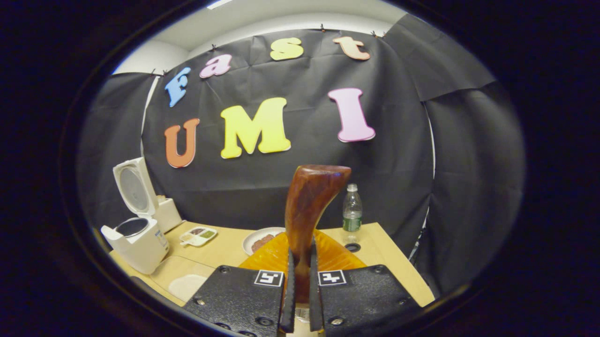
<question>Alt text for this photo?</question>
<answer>A wide-angle view of a gripper above a wooden table, with colorful letters on a black curtain behind it.</answer>
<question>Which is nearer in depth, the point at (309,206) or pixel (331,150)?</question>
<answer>the point at (309,206)</answer>
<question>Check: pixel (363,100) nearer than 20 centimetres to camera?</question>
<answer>no</answer>
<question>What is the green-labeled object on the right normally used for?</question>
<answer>Holding a drink</answer>
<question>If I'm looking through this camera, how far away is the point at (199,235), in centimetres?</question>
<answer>48.3 centimetres</answer>
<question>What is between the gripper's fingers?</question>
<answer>A brown, glossy, wooden-looking handle</answer>
